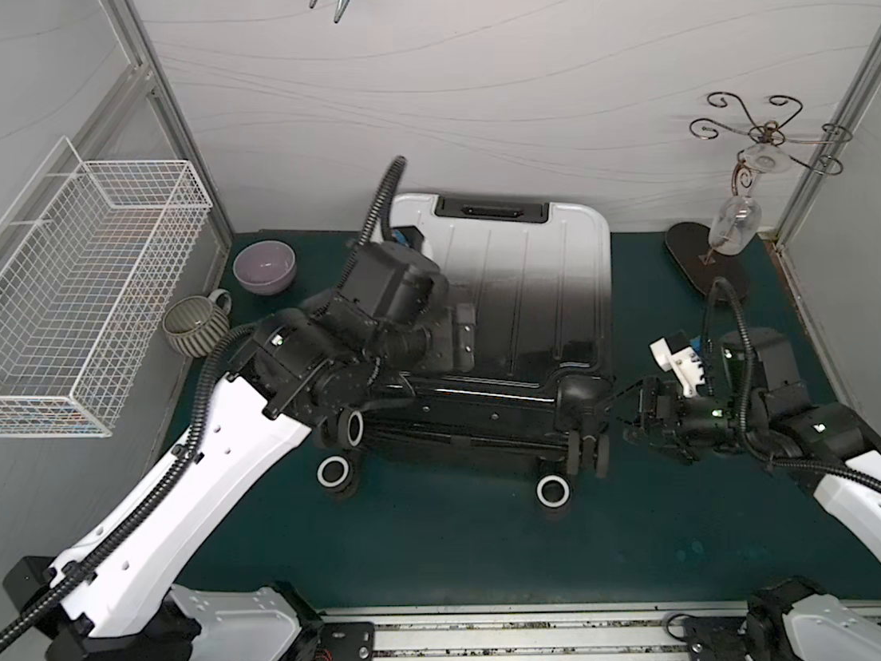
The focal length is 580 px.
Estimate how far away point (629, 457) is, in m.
0.73
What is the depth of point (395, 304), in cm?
48.2
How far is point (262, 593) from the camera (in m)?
0.63
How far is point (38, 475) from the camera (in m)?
0.73
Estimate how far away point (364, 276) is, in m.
0.47
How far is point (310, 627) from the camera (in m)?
0.65
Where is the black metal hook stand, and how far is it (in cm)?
(713, 274), 116.8 cm
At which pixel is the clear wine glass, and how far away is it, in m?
(736, 223), 1.003 m
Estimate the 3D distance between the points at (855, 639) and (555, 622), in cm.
35.7
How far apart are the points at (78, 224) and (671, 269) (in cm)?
101.2
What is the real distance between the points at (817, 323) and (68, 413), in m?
1.23
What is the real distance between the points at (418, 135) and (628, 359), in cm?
59.0
